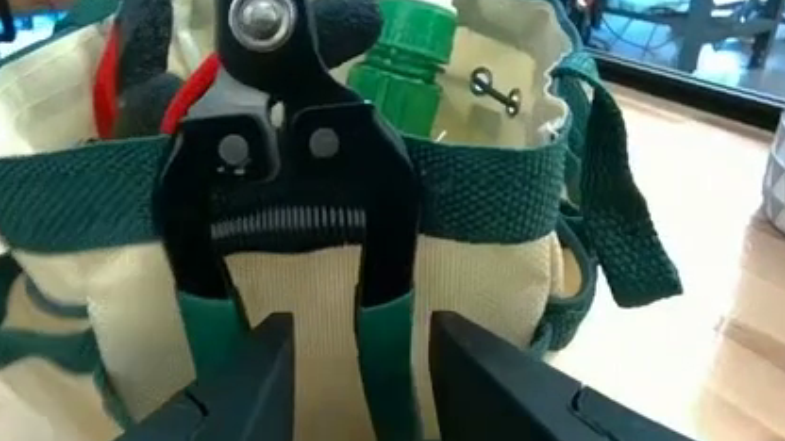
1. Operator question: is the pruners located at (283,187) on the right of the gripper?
No.
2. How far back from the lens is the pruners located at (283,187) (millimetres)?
106 mm.
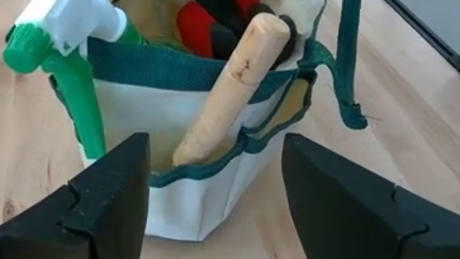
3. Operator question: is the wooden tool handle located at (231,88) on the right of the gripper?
Yes.
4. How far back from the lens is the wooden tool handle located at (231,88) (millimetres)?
180 mm.
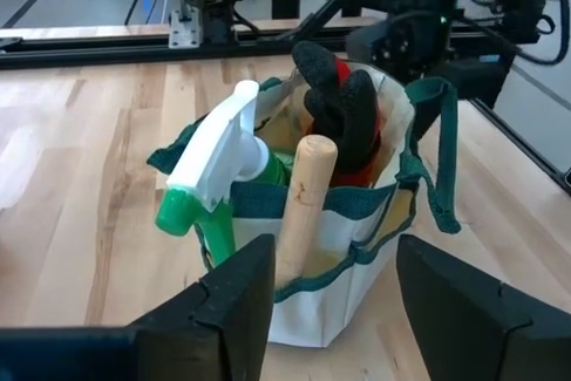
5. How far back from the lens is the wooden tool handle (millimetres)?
181 mm.
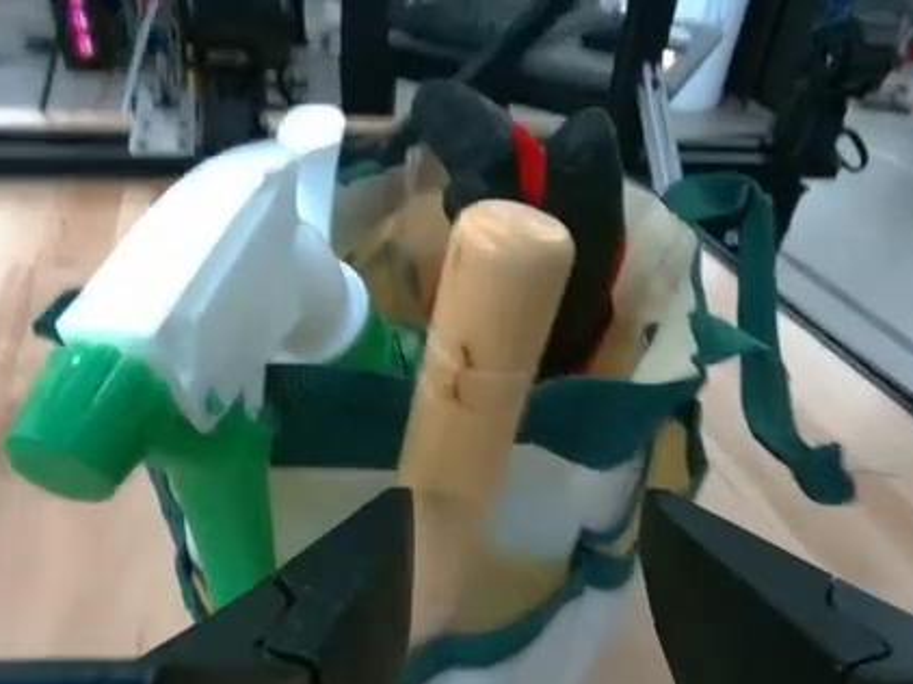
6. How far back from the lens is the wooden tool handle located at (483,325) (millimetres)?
106 mm.
